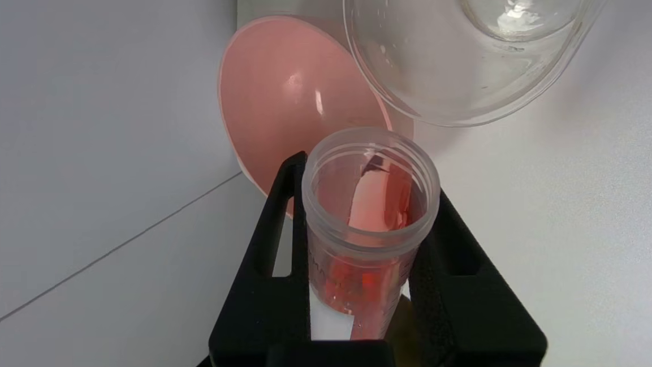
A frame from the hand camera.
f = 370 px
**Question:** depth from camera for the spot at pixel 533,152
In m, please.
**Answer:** 0.228 m or so.

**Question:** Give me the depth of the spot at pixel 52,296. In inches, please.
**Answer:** Approximately 12.9 in.

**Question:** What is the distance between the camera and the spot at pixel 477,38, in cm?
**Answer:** Its depth is about 21.1 cm.

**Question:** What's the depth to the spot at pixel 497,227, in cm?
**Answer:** About 27.1 cm from the camera.

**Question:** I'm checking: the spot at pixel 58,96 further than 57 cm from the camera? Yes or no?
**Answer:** No

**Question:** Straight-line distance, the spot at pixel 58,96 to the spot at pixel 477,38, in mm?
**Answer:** Approximately 271 mm.

